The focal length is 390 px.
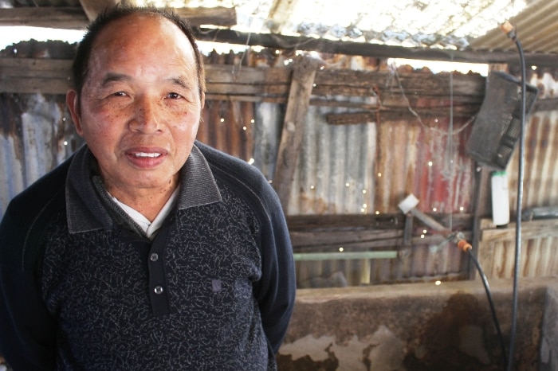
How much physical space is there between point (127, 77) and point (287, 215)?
3.51 m

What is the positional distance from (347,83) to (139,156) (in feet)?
11.4

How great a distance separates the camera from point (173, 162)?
1199mm

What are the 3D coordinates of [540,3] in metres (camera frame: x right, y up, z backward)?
(2.28, 1.59, -3.45)

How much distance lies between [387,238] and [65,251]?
4129mm

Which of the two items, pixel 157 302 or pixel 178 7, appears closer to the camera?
pixel 157 302

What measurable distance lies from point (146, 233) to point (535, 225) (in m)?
5.29

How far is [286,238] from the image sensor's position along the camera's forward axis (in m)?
1.60

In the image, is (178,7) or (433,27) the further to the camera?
(433,27)

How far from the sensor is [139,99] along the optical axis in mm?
1134

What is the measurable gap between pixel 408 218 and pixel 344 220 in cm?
80

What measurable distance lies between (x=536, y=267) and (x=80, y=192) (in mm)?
5909

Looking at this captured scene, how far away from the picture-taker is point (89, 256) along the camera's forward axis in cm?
121

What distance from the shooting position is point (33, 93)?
377 centimetres

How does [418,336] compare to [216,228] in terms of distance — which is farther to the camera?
[418,336]

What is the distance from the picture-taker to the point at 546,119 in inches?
193

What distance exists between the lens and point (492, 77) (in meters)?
4.43

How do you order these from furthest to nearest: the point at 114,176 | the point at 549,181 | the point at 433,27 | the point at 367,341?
the point at 549,181 > the point at 433,27 > the point at 367,341 > the point at 114,176

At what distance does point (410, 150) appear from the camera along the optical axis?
15.4ft

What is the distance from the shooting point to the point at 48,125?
3.88m

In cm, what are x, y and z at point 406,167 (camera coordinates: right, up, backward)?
(153, 22, -474)

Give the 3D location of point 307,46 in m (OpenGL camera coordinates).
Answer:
(0.30, 1.46, -4.12)

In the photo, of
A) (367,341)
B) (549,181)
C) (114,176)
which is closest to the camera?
(114,176)
